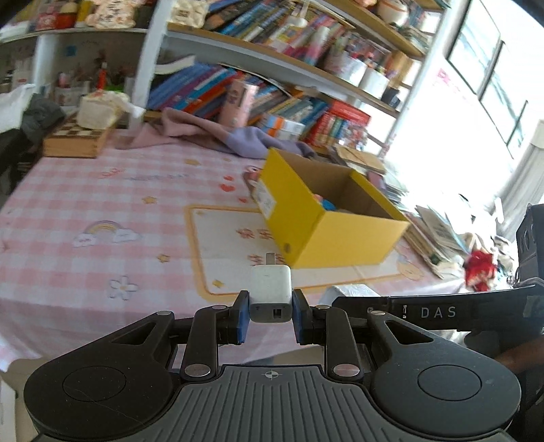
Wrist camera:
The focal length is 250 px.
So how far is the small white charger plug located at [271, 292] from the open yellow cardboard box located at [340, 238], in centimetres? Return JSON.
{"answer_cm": 29}
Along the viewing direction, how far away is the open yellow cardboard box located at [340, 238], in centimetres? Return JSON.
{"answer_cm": 40}
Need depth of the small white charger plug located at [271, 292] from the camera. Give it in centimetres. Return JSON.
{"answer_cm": 12}
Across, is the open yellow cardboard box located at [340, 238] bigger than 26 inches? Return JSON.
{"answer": false}
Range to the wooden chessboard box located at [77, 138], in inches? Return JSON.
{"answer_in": 16}
